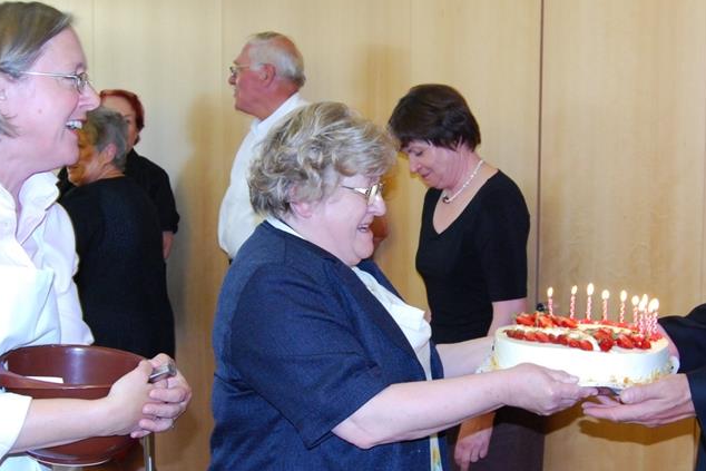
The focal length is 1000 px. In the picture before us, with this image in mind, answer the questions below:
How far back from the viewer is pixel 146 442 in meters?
3.28

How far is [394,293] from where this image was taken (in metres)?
2.00

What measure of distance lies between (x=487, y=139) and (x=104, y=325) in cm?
155

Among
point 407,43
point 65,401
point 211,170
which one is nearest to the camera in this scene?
point 65,401

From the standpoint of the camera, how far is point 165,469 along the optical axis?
4.82 m

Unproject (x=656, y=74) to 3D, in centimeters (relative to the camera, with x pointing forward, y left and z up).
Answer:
(286, -86, 46)

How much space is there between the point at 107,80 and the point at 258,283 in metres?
3.98

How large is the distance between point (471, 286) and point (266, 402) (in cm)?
140

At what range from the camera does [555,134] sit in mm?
3118

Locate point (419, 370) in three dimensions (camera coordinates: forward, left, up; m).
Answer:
(1.77, -0.12, -0.24)

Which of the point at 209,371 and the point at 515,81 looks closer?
the point at 515,81

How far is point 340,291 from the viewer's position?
170 cm

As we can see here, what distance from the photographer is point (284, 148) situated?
5.83 ft

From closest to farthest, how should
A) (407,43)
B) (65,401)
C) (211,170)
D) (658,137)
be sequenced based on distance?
(65,401) < (658,137) < (407,43) < (211,170)

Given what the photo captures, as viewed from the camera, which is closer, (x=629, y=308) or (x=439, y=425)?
(x=439, y=425)

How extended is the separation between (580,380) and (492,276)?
108 centimetres

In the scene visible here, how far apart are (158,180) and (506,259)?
2202 mm

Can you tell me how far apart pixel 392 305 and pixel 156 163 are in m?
3.29

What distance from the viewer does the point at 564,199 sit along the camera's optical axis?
3.11 meters

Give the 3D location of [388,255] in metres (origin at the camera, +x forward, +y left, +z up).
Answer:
(3.72, -0.13, -0.08)

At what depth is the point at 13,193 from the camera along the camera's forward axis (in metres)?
1.72

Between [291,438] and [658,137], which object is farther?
[658,137]

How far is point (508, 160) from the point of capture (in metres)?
3.27
